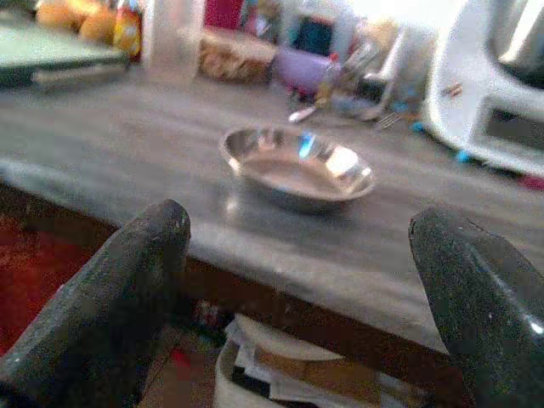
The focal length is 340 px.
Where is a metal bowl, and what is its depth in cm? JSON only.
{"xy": [310, 174], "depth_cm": 32.4}
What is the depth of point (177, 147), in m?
0.32
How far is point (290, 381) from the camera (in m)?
0.62
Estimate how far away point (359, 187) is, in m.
0.30
